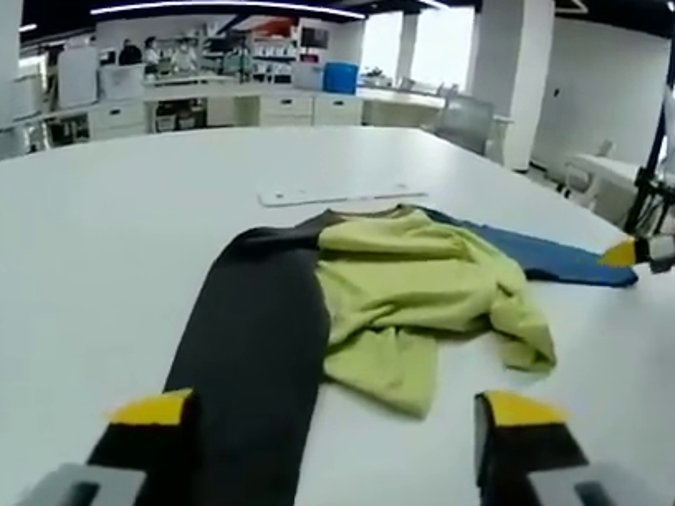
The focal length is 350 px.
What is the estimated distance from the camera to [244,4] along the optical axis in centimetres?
478.6

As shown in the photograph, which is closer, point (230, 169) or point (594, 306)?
point (594, 306)

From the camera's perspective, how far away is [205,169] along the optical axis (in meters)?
0.627

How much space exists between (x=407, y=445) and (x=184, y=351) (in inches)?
6.93

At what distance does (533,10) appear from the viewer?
3.022 metres

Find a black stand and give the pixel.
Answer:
(651, 174)

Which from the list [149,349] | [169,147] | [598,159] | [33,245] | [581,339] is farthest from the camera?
[598,159]

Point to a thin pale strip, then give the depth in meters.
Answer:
(338,195), 0.554 meters

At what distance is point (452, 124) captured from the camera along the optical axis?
2.790 meters

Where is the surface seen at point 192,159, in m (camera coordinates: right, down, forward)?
(-0.307, -0.199, 0.678)

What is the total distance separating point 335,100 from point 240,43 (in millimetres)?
3990

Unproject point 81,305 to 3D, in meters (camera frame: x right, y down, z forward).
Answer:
(-0.248, 0.051, 0.270)

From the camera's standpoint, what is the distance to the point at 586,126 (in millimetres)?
3612

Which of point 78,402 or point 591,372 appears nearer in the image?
point 78,402

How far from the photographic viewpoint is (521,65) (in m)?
3.361

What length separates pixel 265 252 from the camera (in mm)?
363

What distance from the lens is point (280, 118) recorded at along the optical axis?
2.328m

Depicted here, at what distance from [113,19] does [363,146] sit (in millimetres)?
6299

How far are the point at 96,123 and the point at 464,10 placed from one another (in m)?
5.083
